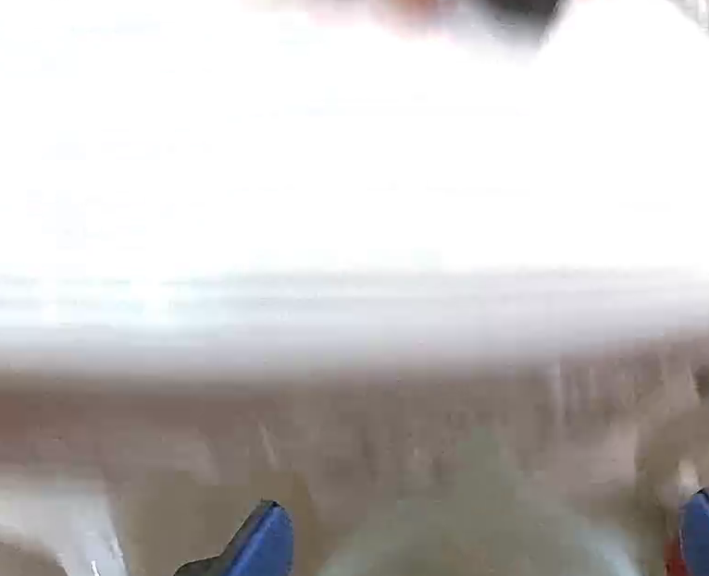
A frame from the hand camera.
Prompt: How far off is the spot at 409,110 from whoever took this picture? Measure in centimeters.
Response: Roughly 20.8 cm.

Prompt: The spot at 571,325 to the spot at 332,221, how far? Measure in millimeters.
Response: The distance is about 75 mm.

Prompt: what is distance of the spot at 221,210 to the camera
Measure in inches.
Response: I'd say 6.1 in.

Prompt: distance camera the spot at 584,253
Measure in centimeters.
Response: I'd say 16.4 cm.

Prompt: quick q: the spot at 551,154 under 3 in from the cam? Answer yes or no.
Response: No

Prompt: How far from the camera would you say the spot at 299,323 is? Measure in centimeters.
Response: About 14.1 cm from the camera.

